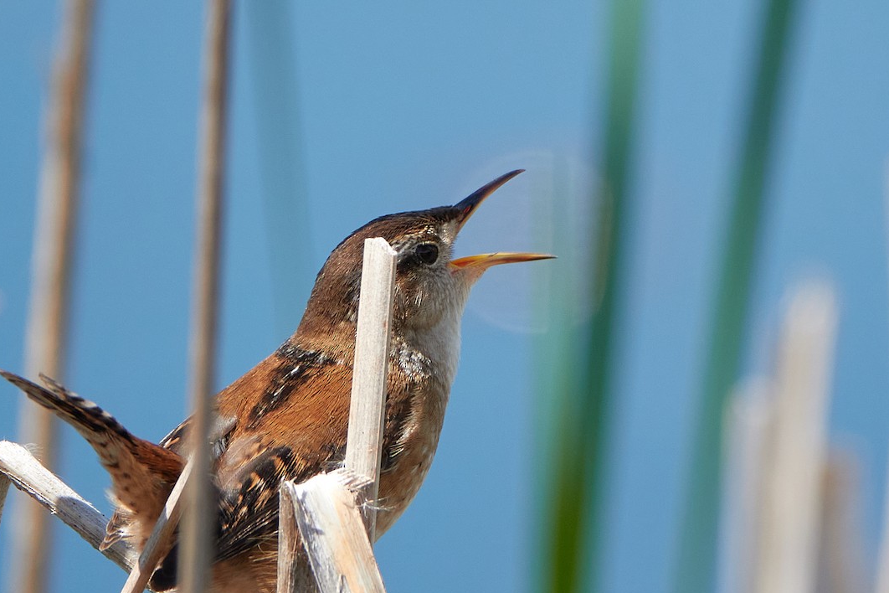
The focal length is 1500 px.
Prompt: depth check: the small brown bird at <305, 403> beyond the dry reed stem at <371, 369>?
(A) Yes
(B) No
Response: A

Prompt: Pick the farther one: the spot at pixel <315, 528> or the spot at pixel <624, 5>.
(A) the spot at pixel <315, 528>
(B) the spot at pixel <624, 5>
Response: A

Prompt: Could you check which is nearer to the camera, the spot at pixel <48, 361> or the spot at pixel <213, 225>?
(A) the spot at pixel <213, 225>
(B) the spot at pixel <48, 361>
Response: A

Prompt: How long would a straight line from the small brown bird at <305, 403> to the dry reed stem at <371, 369> be?
(A) 0.066 m
(B) 0.044 m
Response: A

